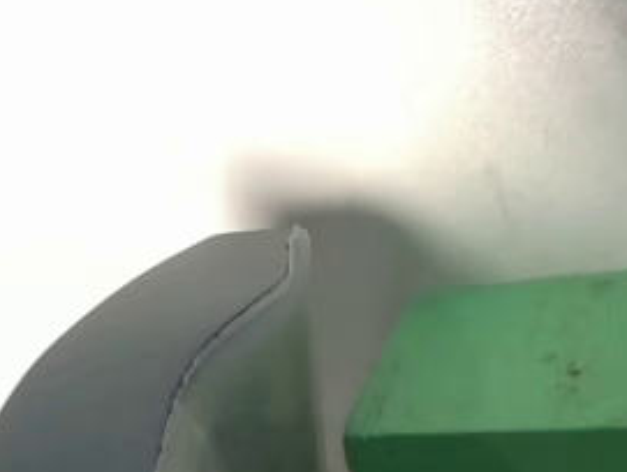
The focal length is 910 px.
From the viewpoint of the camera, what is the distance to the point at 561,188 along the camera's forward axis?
0.447 ft

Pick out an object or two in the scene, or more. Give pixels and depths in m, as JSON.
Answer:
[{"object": "green cube", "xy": [528, 438], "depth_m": 0.109}]

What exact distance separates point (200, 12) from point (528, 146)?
54 mm

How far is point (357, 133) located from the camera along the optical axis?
0.143 meters

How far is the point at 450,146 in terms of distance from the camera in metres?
0.139

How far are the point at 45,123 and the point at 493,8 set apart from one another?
3.20 inches

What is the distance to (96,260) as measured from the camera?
173mm

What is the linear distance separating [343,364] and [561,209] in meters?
0.050

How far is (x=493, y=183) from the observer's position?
0.457ft

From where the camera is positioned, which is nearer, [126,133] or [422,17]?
[422,17]

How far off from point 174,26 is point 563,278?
73 millimetres

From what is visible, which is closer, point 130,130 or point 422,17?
point 422,17

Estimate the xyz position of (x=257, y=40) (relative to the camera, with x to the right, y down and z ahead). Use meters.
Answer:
(-0.009, -0.030, 0.142)

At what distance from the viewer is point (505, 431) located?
0.110 m

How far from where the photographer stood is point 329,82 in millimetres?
141

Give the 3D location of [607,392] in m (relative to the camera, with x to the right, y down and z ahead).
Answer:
(0.036, 0.019, 0.111)

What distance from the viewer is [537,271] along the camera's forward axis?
143 millimetres

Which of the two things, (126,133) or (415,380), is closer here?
(415,380)
